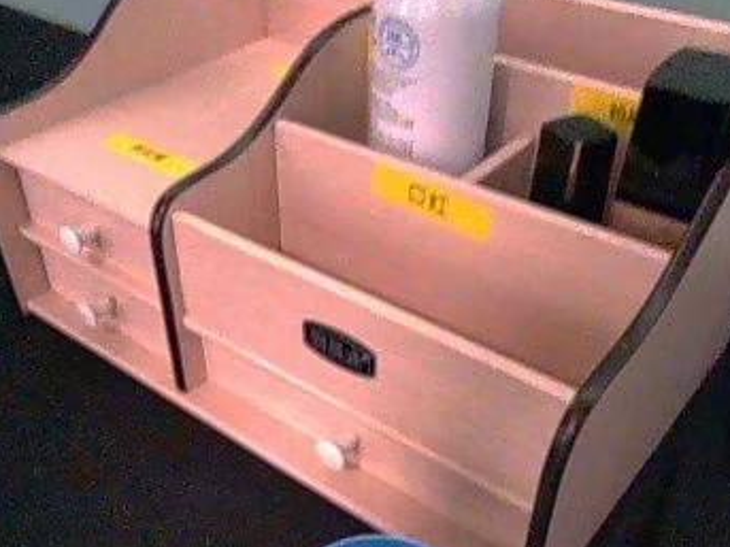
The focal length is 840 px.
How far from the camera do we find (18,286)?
39.1cm

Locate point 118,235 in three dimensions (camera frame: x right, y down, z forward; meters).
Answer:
(-0.100, -0.015, 0.338)

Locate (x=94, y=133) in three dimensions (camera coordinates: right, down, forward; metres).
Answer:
(-0.119, -0.061, 0.372)

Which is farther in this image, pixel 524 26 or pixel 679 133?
pixel 524 26

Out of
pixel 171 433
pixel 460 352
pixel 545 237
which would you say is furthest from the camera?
pixel 171 433

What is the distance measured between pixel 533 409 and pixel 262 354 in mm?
112

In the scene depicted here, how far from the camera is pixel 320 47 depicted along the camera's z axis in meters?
0.340

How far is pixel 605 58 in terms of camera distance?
0.357 metres

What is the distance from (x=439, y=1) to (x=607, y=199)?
0.293ft

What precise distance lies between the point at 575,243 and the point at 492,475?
77mm

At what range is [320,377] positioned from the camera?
0.291 meters

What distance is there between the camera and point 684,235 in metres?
0.249

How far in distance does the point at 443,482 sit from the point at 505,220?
9.0cm

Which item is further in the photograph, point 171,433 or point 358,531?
point 171,433

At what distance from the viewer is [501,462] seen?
25.1 centimetres

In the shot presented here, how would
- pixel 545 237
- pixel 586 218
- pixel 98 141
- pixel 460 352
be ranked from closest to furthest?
pixel 460 352 < pixel 545 237 < pixel 586 218 < pixel 98 141

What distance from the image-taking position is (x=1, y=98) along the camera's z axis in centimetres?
61.1

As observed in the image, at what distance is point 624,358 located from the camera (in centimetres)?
22.7

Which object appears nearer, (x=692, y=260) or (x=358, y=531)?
(x=692, y=260)

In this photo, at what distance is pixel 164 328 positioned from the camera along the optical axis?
351 mm

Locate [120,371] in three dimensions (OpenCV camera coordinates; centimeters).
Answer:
(-10.9, 4.4, 36.8)

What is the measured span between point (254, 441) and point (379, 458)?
57 mm
